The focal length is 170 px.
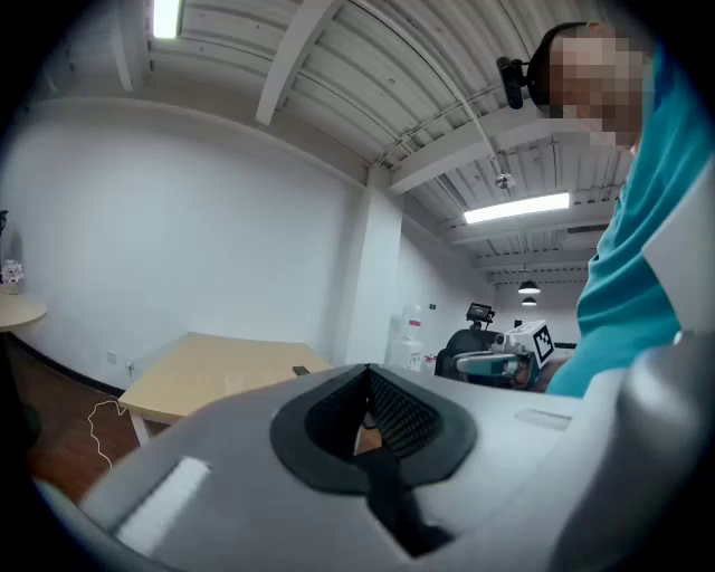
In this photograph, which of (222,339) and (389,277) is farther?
(389,277)

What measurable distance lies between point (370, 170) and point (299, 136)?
0.882 metres

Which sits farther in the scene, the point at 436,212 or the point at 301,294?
the point at 436,212

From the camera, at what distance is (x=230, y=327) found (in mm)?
1116

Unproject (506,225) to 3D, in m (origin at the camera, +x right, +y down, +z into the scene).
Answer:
(2.349, -0.941, 2.100)

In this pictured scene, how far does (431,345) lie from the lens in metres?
2.723

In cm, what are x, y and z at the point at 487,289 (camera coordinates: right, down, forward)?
(409.4, 18.6, 461.6)

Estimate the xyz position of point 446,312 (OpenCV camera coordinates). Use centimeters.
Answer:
(167.2, 54.1, 299.9)

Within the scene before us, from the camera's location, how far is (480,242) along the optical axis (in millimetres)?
3157

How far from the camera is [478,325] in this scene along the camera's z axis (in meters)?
0.740

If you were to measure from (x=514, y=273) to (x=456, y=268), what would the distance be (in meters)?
2.567

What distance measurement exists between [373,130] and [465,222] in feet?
7.194

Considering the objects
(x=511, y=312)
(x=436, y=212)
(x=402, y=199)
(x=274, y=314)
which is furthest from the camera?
(x=511, y=312)

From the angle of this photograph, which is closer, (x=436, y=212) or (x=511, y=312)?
(x=436, y=212)

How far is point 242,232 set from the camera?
1.165 m

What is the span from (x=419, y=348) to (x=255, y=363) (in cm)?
165.0

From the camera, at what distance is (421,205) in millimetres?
2443

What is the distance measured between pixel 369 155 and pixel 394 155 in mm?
297

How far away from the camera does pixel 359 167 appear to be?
1.718 m

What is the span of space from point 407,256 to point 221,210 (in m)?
2.174

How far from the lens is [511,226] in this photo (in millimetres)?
2040

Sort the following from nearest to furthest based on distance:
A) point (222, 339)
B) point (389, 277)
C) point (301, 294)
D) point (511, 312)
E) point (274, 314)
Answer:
point (222, 339), point (274, 314), point (301, 294), point (389, 277), point (511, 312)

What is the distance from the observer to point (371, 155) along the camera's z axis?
1.686 metres
